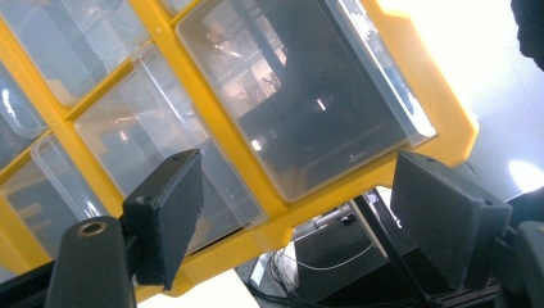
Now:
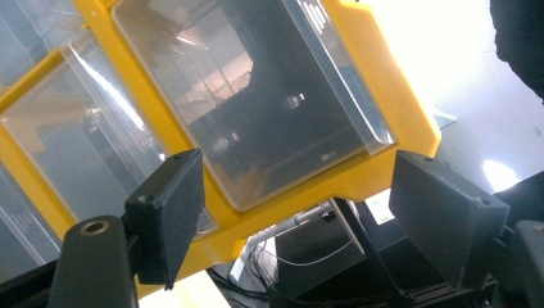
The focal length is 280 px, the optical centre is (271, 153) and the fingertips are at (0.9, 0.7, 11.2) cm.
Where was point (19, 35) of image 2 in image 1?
[81, 55]
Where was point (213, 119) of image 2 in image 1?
[251, 120]
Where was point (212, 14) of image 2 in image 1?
[246, 29]
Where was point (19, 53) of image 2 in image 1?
[84, 71]
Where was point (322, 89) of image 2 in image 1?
[362, 89]
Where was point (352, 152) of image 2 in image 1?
[393, 144]
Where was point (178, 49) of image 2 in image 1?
[224, 58]
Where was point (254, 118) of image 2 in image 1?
[289, 118]
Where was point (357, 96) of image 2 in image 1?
[401, 93]
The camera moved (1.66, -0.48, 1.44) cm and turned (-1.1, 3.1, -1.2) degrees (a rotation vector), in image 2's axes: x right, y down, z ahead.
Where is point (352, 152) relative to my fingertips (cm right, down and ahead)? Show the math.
Match in image 1: (393, 144)
Lens distortion: small
Without the rotation = (393, 144) rotated by (1.1, -3.1, 1.2) degrees = (376, 141)
Shift in x = 376 - 352 = 24 px
Pixels from centre = 376 - 271 = 105 px
Depth = (focal length · move right - pixels from centre · move ahead) / shift = (280 · 1.66 - 105 · 1.44) / 24 = (464.8 - 151.2) / 24 = 313.6 / 24 = 13.1 cm
Right of the camera = (x - centre x) · depth / focal length = (352 - 271) · 13.1 / 280 = 3.8 cm
Down from the camera = (y - centre y) · depth / focal length = (152 - 153) · 13.1 / 280 = 0.0 cm
From the fingertips = (right, down, depth) - fingertips = (3.8, 0.0, 13.1) - (0.9, 0.7, 11.2) = (2.9, -0.7, 1.9) cm
Between the fingers? no
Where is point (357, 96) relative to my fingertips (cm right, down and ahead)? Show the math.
Match in image 1: (401, 93)
Lens distortion: small
Without the rotation = (401, 93) rotated by (1.1, -3.1, 1.2) degrees = (385, 91)
Shift in x = 385 - 357 = 28 px
Pixels from centre = 385 - 271 = 114 px
Depth = (focal length · move right - pixels from centre · move ahead) / shift = (280 · 1.66 - 114 · 1.44) / 28 = (464.8 - 164.16) / 28 = 300.64 / 28 = 10.7 cm
Right of the camera = (x - centre x) · depth / focal length = (357 - 271) · 10.7 / 280 = 3.3 cm
Down from the camera = (y - centre y) · depth / focal length = (96 - 153) · 10.7 / 280 = -2.2 cm
From the fingertips = (right, down, depth) - fingertips = (3.3, -2.2, 10.7) - (0.9, 0.7, 11.2) = (2.4, -2.9, -0.5) cm
Between the fingers? no
